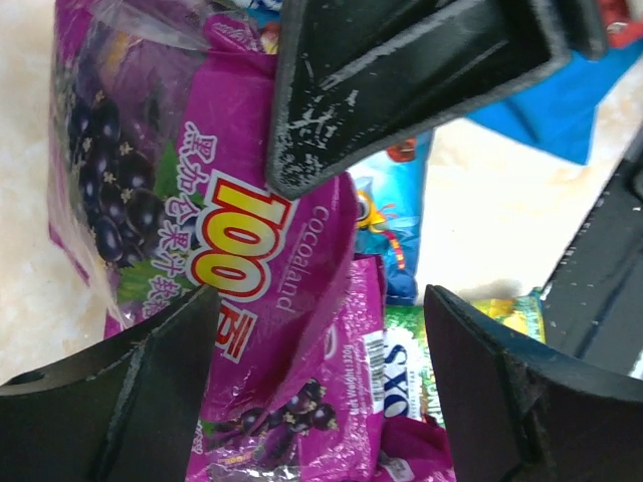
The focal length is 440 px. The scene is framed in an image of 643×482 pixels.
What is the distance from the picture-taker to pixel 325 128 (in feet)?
0.37

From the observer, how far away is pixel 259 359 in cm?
14.7

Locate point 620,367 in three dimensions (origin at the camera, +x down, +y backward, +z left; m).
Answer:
(0.111, -0.378, -0.262)

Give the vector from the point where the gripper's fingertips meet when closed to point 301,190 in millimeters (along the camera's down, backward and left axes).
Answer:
(-34, 24, 5)

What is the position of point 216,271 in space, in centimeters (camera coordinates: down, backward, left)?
(1.0, -14.0, 3.4)

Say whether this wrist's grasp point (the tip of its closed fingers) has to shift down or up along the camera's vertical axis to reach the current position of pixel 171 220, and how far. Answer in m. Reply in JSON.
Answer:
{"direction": "up", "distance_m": 0.026}

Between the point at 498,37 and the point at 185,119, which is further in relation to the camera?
the point at 185,119

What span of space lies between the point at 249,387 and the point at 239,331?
0.065 feet

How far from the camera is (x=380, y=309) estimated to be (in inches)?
10.42

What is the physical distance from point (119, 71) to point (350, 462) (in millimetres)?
219

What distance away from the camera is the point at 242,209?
130 mm

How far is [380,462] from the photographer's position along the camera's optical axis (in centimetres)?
25.4

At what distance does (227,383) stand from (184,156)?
7.7 centimetres

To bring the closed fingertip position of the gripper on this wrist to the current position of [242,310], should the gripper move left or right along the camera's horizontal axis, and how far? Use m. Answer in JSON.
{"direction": "left", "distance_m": 0.026}

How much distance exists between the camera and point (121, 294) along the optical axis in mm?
150

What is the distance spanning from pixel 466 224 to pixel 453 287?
0.05 m

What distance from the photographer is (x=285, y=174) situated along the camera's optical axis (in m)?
0.12

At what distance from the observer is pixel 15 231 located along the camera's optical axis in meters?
0.26

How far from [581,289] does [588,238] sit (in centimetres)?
4.5

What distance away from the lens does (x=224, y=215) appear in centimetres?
13.1

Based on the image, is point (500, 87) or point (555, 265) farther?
point (555, 265)

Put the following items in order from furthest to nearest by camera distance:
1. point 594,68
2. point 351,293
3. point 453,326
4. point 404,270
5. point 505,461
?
point 594,68
point 404,270
point 351,293
point 453,326
point 505,461

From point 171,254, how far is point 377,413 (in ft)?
0.55

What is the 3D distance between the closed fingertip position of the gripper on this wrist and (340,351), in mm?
109

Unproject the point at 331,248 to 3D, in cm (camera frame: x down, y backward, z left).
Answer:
(0.2, -13.4, -0.3)

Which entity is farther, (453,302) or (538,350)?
(453,302)

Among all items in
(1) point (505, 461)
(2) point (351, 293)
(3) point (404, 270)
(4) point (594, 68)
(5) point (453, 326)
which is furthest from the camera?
(4) point (594, 68)
